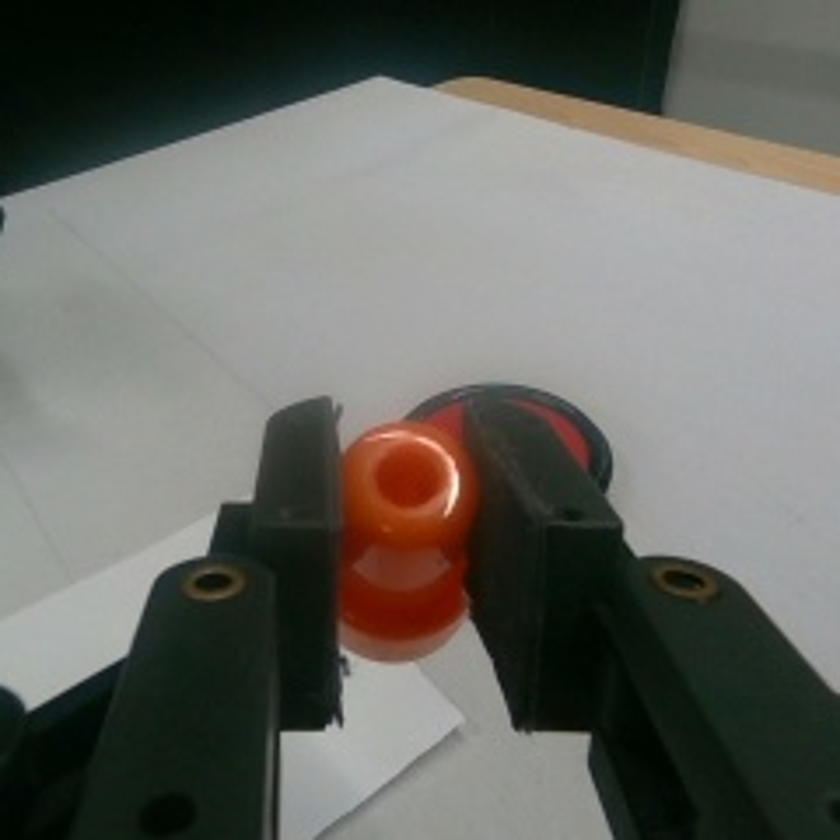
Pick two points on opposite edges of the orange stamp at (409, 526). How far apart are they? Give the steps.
Real span ~ 3.1 cm
Edge pixels: (405, 660), (413, 422)
Span in pixels = sqrt((413 - 405)**2 + (660 - 422)**2) = 238 px
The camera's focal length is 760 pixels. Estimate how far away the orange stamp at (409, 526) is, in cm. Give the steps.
Depth = focal length * real span / span in pixels = 760 * 3.1 / 238 = 9.9 cm
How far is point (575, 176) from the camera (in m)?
0.419
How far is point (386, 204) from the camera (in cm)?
42.0
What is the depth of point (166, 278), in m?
0.380
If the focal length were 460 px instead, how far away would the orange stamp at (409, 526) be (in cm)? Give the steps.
Depth = focal length * real span / span in pixels = 460 * 3.1 / 238 = 6.0 cm
